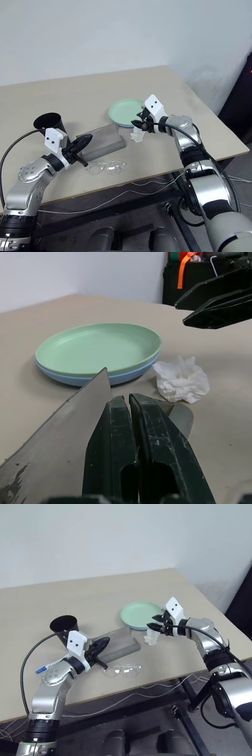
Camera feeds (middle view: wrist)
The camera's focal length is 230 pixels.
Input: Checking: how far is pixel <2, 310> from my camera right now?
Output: 60.9 cm from the camera.
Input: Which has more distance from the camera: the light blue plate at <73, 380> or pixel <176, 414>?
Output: The light blue plate at <73, 380>, it's more distant.
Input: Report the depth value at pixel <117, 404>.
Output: Close to 8.4 cm.
